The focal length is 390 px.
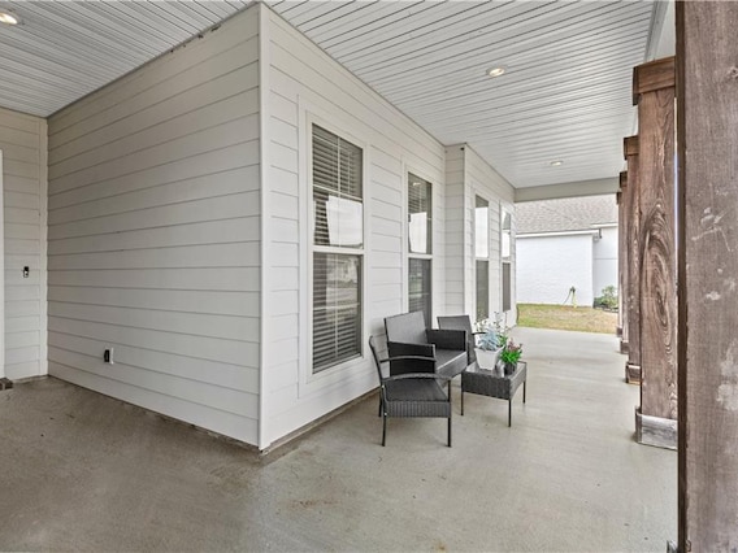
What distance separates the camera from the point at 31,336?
4.45 metres

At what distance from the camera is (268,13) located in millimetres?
2748

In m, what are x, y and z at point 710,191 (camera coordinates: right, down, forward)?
(0.91, -0.23, 1.09)

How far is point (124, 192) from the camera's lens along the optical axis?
12.1 feet

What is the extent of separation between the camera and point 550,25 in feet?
10.2

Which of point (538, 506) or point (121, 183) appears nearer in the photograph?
point (538, 506)

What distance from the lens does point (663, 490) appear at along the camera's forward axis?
2.40 metres

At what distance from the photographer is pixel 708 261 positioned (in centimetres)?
110

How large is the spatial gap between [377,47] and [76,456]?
3.93 meters

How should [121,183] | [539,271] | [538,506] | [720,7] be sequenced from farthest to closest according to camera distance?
1. [539,271]
2. [121,183]
3. [538,506]
4. [720,7]

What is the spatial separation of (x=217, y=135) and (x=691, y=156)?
286 centimetres

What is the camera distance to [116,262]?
12.3ft

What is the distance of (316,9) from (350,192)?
1.52 metres

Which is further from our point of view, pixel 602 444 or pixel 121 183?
pixel 121 183

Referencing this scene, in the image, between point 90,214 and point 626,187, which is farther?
point 626,187

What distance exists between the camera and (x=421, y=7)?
2835 mm

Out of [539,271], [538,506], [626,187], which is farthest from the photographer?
[539,271]

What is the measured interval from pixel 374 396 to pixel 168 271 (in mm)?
2371

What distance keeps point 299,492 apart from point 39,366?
4.18 meters

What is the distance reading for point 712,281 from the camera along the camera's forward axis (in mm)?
1097

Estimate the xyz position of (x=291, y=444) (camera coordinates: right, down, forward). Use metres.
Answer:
(-0.59, 1.26, 2.90)

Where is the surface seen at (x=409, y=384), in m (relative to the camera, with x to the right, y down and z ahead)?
(0.33, 0.89, 3.22)

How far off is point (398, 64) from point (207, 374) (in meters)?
3.20
